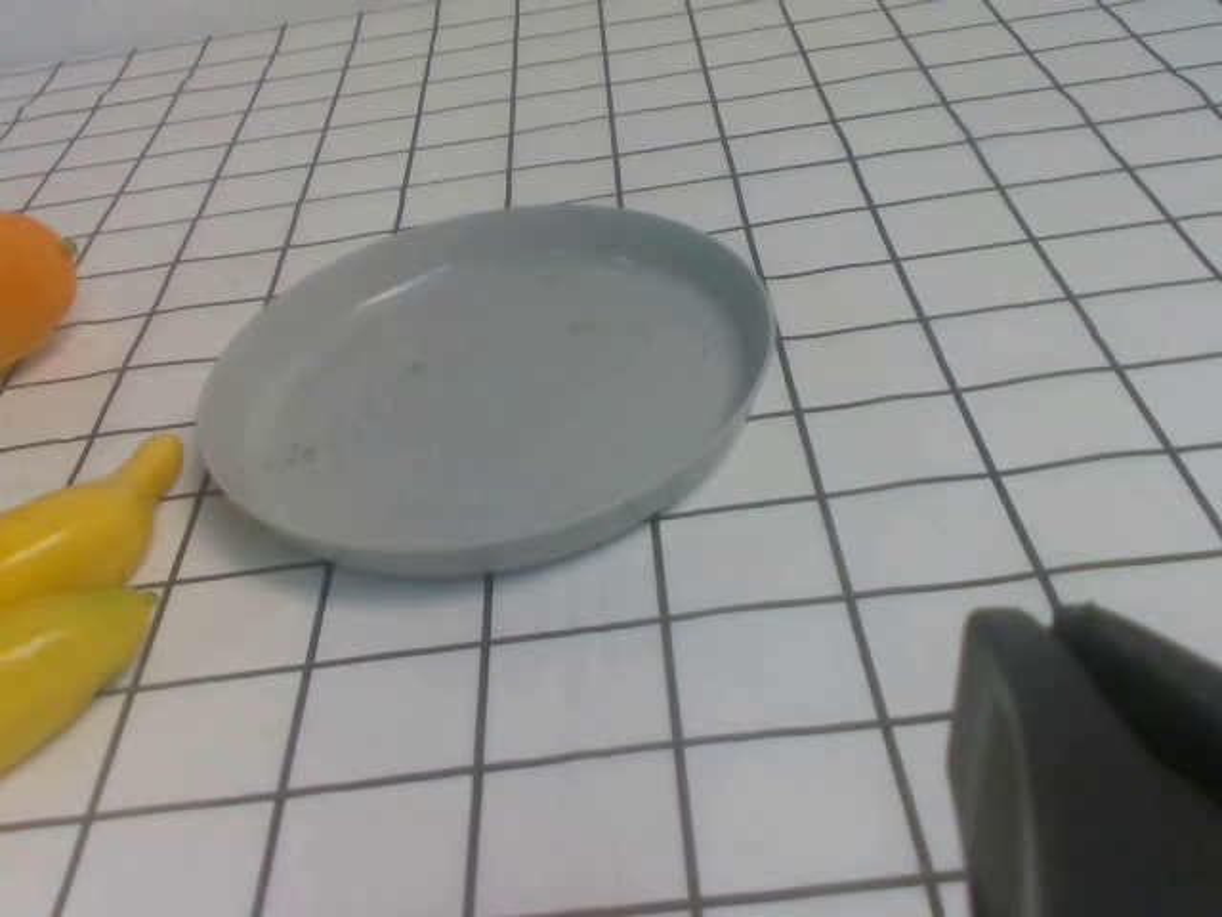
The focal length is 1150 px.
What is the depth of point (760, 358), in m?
0.373
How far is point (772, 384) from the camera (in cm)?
38.1
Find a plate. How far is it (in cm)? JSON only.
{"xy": [489, 390], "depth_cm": 39.5}
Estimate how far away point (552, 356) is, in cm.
40.5
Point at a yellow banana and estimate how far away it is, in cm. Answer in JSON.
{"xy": [79, 535], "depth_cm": 32.8}
